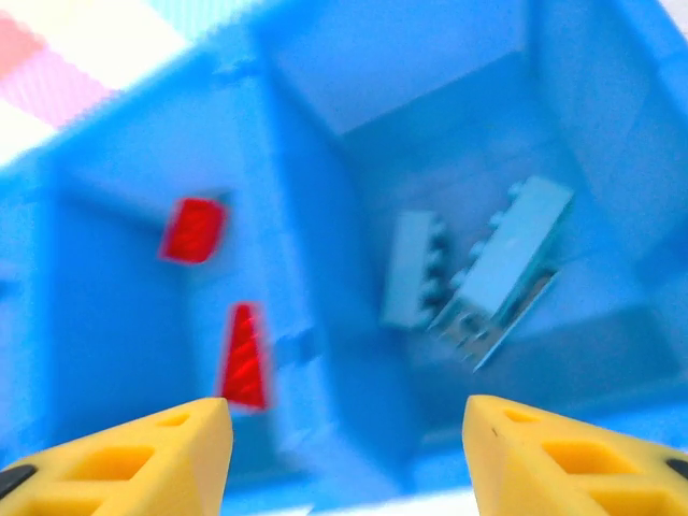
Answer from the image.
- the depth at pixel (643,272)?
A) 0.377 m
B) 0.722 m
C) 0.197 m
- C)
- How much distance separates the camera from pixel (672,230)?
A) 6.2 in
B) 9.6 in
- A)
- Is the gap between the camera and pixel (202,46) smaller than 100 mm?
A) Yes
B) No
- B)
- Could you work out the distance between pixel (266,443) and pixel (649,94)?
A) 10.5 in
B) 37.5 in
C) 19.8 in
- A)
